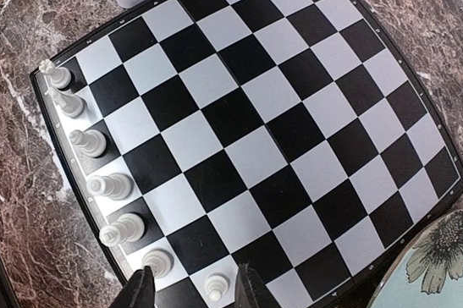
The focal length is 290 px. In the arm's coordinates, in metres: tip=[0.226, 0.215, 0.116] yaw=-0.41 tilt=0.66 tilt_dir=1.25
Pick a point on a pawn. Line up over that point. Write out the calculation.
Pawn: at (218, 285)
Spot straight below the gripper: (205, 242)
Offset right in the image ~ 0.008 m
Offset up in the image ~ -0.029 m
Image right, in the arm's axes = (cos(yaw), sin(yaw)) = (cos(-0.41), sin(-0.41)) = (0.917, -0.399)
Image up, in the arm's axes = (-sin(yaw), cos(yaw)) = (0.399, 0.917)
Move = offset right * image right + offset up * image up = 0.008 * (0.917, -0.399) + (-0.029) * (0.399, 0.917) = (-0.004, -0.030) m
Target = tip + move = (0.226, 0.215) + (-0.004, -0.030) = (0.222, 0.185) m
Distance to move = sqrt((-0.004)**2 + (-0.030)**2) = 0.030 m
Lined up before the move (within 0.02 m)? 0.030 >= 0.02, so no
